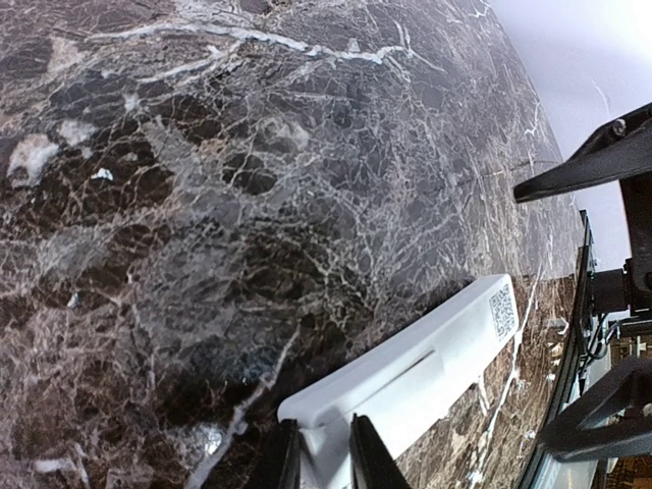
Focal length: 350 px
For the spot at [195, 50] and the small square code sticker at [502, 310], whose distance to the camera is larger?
The small square code sticker at [502, 310], it's more distant.

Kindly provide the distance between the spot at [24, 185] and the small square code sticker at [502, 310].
The distance is about 8.0 in.

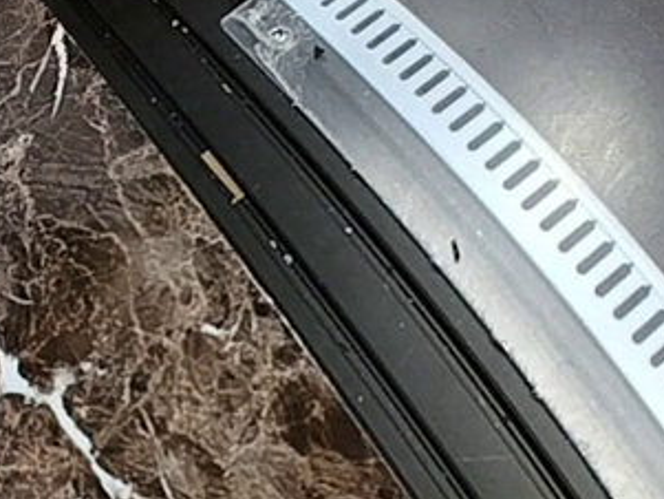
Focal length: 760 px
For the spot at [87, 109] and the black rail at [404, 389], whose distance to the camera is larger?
The spot at [87, 109], it's more distant.

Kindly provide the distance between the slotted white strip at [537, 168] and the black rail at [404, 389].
The distance is about 4.0 in.

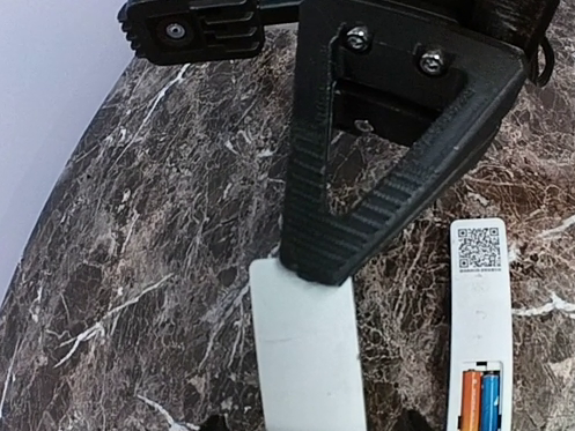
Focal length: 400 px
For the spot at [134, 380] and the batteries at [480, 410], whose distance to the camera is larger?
The spot at [134, 380], it's more distant.

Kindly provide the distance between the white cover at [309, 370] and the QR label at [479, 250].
The distance is about 6.7 in.

